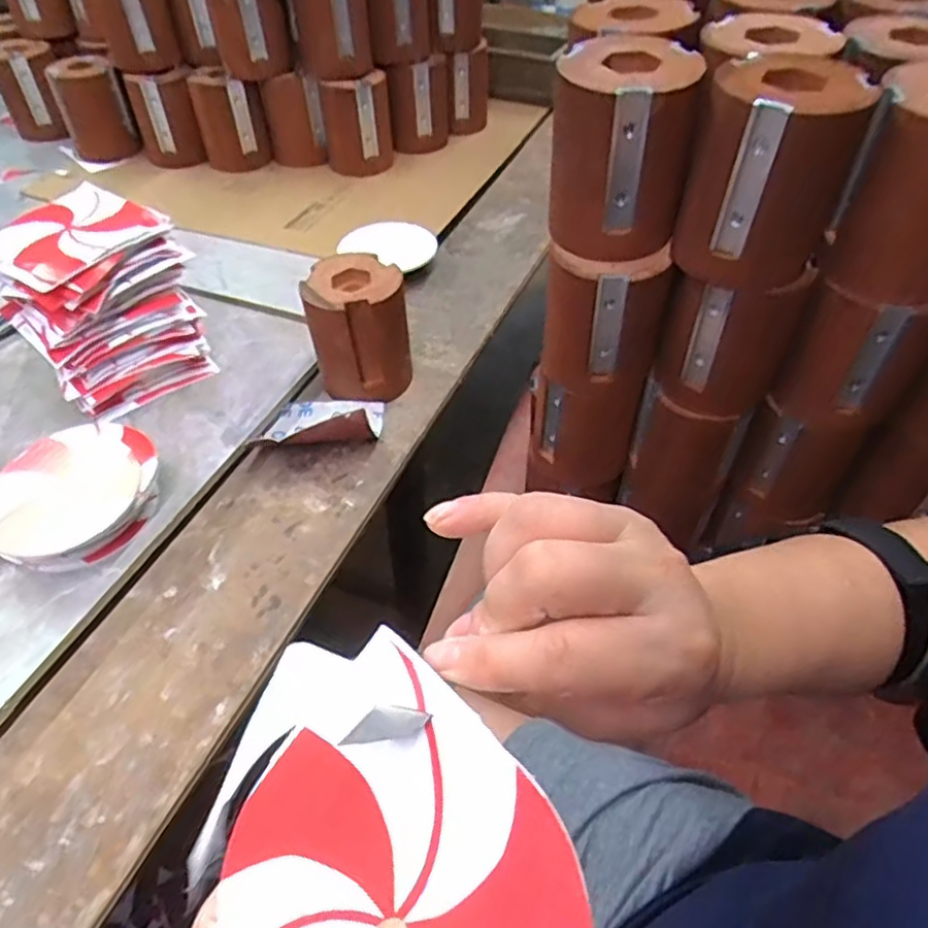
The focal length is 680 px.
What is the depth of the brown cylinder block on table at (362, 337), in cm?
55.4
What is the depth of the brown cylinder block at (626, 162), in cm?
40.4
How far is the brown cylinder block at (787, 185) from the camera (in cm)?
37.9
